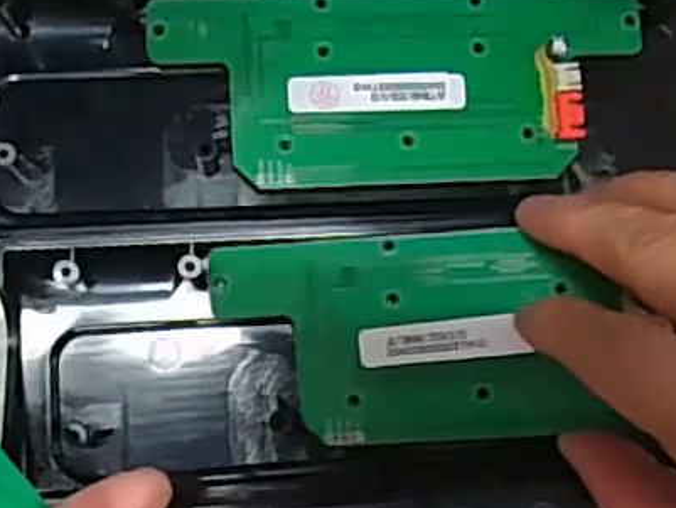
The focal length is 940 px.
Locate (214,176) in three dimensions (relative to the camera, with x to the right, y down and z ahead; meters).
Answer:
(-0.034, -0.022, 0.265)

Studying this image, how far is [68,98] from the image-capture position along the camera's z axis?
0.873 ft

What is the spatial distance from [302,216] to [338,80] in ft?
0.13

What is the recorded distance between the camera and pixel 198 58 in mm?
262

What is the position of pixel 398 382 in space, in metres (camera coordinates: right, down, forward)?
(0.016, 0.034, 0.249)

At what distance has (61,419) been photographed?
251 mm

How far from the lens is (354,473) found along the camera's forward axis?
0.25 m

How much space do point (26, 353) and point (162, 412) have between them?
3.9cm

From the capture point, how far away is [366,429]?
0.25 meters

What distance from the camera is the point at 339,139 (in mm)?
260

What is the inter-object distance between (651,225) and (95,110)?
0.15m

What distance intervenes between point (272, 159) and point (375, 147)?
29mm

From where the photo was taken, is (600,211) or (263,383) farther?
(263,383)

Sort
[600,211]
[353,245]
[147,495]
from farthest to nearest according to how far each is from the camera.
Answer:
[353,245]
[600,211]
[147,495]

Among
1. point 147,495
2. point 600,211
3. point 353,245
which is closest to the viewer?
point 147,495

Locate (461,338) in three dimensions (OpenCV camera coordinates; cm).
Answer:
(3.2, 2.2, 24.7)

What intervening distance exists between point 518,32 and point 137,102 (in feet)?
0.36

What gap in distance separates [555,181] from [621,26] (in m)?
0.05

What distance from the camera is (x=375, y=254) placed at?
247 millimetres

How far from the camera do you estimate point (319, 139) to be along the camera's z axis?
259 mm

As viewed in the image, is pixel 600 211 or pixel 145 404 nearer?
pixel 600 211

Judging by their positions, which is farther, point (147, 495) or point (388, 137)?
point (388, 137)

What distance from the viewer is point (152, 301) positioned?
0.26m
